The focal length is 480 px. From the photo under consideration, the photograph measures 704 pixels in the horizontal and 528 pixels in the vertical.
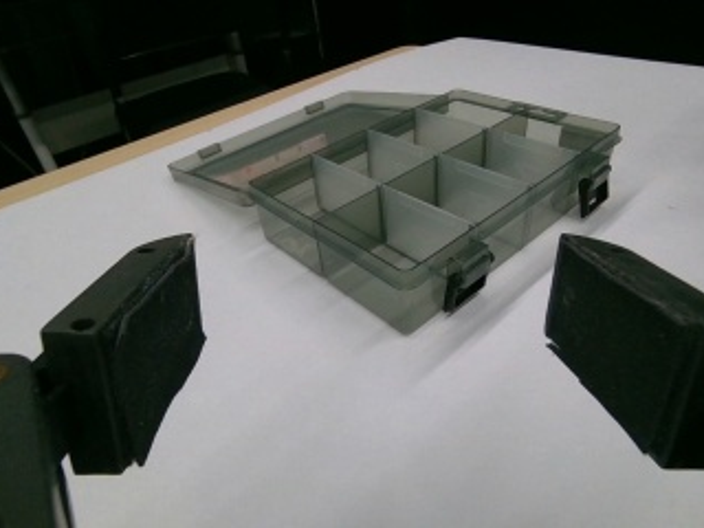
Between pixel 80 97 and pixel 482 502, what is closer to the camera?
pixel 482 502

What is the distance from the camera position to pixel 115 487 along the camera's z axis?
7.21 inches

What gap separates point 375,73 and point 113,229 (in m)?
0.370

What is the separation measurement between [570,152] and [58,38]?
147.9 centimetres

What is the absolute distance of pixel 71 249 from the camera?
324 millimetres

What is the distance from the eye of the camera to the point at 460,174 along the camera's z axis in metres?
0.283

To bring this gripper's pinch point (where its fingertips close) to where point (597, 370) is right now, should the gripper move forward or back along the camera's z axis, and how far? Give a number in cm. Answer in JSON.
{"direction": "back", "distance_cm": 2.3}

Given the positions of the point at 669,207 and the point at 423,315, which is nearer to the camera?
the point at 423,315

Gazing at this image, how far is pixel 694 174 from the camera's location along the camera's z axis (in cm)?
32.1

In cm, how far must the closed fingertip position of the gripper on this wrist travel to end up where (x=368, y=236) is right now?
16.9

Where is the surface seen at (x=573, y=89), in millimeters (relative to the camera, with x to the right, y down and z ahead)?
(217, -172, 469)

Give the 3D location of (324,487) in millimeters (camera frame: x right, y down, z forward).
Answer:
(-10, 83, 176)

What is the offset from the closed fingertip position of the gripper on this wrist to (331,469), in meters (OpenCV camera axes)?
(-0.016, 0.076, 0.070)

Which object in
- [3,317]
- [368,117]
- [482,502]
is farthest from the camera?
[368,117]

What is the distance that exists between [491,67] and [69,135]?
1.341m

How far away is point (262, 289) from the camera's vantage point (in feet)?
0.891

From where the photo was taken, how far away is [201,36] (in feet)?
3.757

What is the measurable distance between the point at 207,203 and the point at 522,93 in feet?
1.061

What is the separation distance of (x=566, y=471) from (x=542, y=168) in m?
0.185

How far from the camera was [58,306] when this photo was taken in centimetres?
27.6

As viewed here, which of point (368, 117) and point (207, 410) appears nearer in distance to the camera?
point (207, 410)

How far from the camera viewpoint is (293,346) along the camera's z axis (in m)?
0.234

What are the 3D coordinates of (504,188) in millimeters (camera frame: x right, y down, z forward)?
(84, -42, 264)

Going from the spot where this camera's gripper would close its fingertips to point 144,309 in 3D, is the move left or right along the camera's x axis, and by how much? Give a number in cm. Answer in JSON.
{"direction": "left", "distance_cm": 4.1}

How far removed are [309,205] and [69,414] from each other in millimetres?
269

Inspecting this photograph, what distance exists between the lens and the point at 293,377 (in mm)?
218

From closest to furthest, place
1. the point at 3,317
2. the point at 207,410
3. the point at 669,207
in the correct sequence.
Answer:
1. the point at 207,410
2. the point at 3,317
3. the point at 669,207
